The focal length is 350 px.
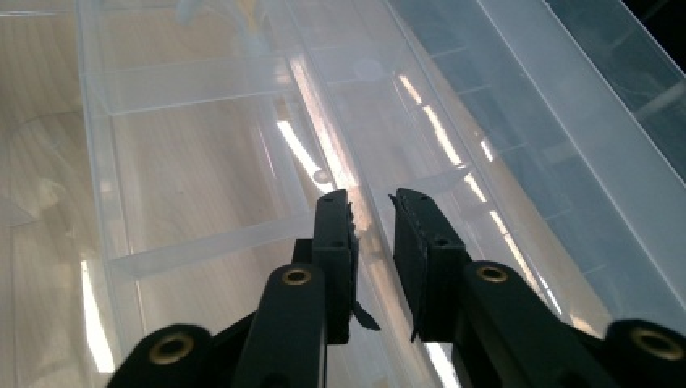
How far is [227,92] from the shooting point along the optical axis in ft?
1.084

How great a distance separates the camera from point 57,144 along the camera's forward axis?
0.276 metres

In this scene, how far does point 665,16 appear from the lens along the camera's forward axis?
140.0 cm

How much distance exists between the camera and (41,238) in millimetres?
247

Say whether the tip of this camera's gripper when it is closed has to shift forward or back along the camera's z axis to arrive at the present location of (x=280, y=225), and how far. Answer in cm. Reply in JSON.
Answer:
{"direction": "forward", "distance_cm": 17.4}

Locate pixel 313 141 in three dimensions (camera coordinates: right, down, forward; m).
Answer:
(-0.027, -0.049, 0.328)

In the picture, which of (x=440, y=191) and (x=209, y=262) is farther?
(x=440, y=191)

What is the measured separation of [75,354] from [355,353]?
0.184 metres

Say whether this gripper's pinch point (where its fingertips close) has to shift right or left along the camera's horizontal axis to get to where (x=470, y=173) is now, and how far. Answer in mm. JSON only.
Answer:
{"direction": "right", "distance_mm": 115}

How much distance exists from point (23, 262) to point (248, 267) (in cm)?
14.9

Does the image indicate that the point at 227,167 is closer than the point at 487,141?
Yes

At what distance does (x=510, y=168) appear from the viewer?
351 mm

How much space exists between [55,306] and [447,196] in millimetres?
311

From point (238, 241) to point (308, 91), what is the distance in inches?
6.55

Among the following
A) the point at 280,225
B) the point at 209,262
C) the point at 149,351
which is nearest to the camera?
the point at 149,351

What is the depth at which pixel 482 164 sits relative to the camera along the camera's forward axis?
34.7cm

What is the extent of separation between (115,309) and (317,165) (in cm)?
18.7

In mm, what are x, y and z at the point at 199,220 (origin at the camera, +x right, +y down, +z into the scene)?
(-111, 21, 275)

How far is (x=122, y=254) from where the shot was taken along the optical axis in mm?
252

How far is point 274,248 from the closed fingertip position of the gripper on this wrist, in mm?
181

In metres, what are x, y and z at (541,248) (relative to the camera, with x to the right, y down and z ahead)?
(0.185, 0.050, 0.325)

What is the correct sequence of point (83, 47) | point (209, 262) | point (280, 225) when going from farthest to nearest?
point (83, 47), point (280, 225), point (209, 262)

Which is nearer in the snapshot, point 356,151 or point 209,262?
point 209,262

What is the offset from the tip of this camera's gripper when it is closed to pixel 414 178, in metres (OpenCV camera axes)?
(0.059, -0.021, 0.216)

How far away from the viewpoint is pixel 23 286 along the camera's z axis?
233 mm

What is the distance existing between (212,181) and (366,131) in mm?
150

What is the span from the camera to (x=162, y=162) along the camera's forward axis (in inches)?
11.32
